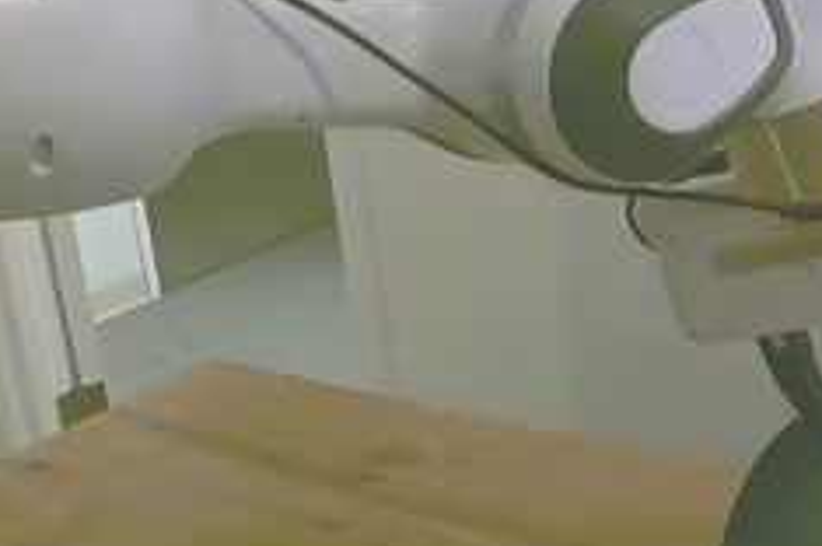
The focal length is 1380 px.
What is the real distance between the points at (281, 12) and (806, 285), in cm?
27.8
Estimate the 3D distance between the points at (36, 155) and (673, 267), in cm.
35.1
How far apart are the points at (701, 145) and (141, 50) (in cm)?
22.5
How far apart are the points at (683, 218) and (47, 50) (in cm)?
34.5
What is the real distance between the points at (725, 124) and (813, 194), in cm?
8.2
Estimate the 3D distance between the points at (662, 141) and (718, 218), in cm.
13.7
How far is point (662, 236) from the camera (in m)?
0.672
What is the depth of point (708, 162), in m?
0.656
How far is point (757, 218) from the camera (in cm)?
64.4
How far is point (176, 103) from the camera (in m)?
0.457
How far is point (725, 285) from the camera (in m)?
0.671
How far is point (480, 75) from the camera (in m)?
0.574
